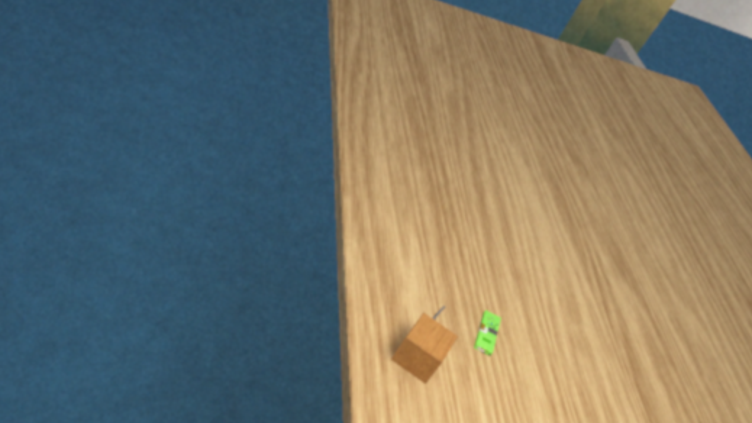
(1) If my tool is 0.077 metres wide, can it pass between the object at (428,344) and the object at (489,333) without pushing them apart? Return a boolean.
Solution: False
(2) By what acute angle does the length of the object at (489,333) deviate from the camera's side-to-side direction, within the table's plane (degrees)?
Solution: 71
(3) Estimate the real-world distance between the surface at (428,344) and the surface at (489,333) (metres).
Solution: 0.129
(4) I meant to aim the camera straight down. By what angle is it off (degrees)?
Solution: 51
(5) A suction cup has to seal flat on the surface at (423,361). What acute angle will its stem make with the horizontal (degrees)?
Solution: 1
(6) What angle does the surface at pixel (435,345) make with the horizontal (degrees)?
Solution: 1
